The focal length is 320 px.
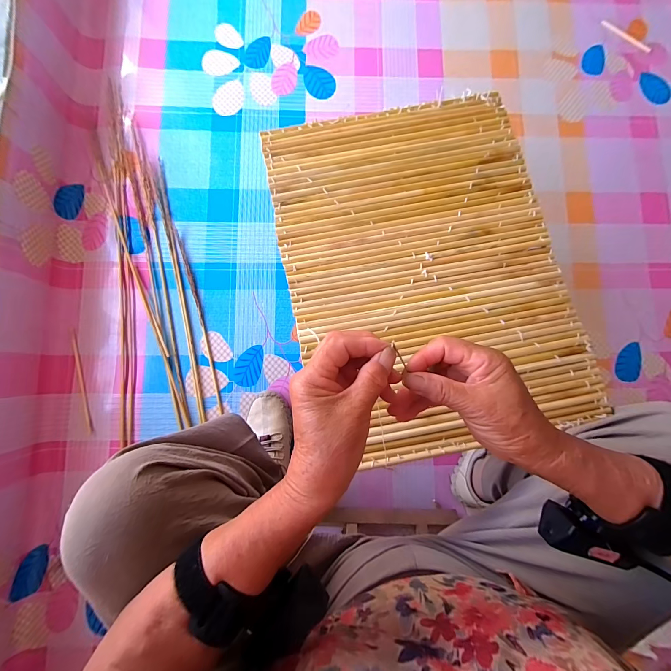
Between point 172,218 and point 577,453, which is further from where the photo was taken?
point 172,218

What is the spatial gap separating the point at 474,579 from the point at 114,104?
1.024m

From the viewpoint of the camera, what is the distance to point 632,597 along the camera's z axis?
276 millimetres

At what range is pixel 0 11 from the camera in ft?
1.791

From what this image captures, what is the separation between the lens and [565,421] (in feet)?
1.268

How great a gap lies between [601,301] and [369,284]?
60.8 centimetres

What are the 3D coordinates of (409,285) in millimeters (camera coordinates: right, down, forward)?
(96, -64, 411)

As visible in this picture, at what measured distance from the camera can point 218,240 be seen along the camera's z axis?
27.03 inches

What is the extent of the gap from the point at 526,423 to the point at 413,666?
181mm

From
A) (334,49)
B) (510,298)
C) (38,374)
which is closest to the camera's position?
(510,298)

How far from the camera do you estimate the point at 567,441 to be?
23.4cm

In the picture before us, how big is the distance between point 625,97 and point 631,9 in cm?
23.4

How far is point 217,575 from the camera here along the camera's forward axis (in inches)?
8.28

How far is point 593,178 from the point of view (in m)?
0.730

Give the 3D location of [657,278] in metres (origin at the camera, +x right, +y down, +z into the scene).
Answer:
(0.690, -0.122, 0.683)

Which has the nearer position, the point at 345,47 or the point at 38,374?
the point at 38,374

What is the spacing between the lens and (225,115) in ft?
2.334

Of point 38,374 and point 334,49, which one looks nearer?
point 38,374

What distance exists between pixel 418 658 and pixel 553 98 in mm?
1023

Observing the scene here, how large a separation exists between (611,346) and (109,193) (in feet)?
3.651

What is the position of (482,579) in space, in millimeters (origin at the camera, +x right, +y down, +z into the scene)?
(140, 232, 304)

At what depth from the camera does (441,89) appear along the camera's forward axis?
29.06 inches

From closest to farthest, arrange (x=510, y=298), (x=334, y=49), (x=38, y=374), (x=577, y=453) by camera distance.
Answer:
(x=577, y=453)
(x=510, y=298)
(x=38, y=374)
(x=334, y=49)
